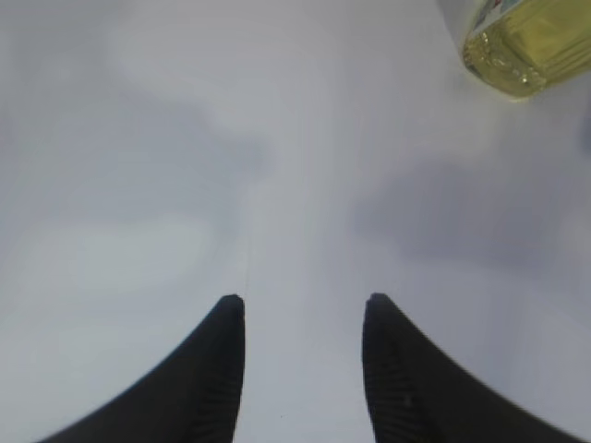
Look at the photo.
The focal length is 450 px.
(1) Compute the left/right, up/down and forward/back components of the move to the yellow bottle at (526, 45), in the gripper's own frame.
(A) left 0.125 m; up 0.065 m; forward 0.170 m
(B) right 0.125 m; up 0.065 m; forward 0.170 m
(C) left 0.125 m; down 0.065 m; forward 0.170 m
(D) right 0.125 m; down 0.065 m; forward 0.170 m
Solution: B
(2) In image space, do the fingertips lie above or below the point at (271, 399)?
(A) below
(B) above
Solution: B
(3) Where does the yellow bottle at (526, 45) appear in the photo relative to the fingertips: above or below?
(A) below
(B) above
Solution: B
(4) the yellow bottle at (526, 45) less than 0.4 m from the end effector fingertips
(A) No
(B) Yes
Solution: B
